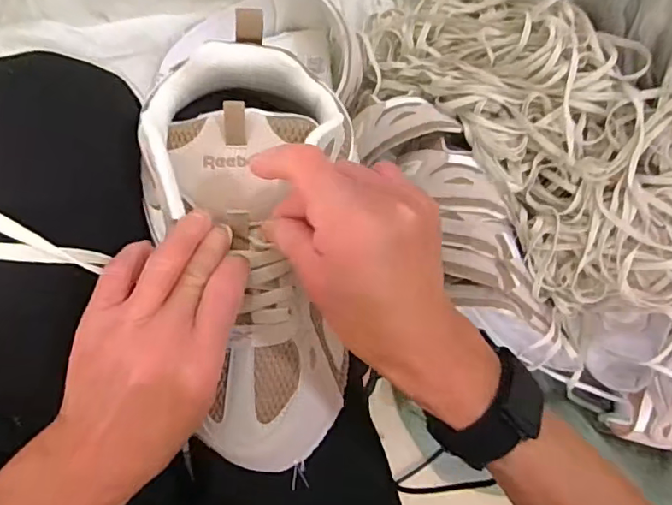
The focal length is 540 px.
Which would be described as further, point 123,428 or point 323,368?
point 323,368

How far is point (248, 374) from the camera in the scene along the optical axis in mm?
298

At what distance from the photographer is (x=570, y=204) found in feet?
1.987

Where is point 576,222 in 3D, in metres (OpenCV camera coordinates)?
(0.270, -0.034, 0.603)

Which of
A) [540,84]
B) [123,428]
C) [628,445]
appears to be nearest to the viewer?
[123,428]

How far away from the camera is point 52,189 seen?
33.7 cm

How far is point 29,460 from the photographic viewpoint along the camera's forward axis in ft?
0.782

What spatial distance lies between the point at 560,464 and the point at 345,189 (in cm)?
16.3

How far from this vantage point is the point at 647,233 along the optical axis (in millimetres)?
579

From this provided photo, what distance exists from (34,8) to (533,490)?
2.337 ft

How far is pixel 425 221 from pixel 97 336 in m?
0.157

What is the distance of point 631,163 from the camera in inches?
22.29

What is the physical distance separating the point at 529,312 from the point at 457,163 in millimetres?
188

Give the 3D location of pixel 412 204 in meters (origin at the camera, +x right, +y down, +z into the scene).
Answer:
(0.033, -0.021, 0.235)

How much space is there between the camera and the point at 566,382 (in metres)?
0.720

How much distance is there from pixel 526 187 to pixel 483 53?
6.20 inches

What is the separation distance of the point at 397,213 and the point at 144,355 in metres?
0.127

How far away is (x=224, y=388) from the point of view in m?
0.299

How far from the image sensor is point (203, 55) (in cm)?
30.3

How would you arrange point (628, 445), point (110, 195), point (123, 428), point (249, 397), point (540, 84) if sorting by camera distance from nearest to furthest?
point (123, 428), point (249, 397), point (110, 195), point (540, 84), point (628, 445)

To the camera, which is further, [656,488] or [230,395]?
[656,488]

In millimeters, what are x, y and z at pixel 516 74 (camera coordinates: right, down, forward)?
(195, -192, 579)

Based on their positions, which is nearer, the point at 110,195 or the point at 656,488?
the point at 110,195
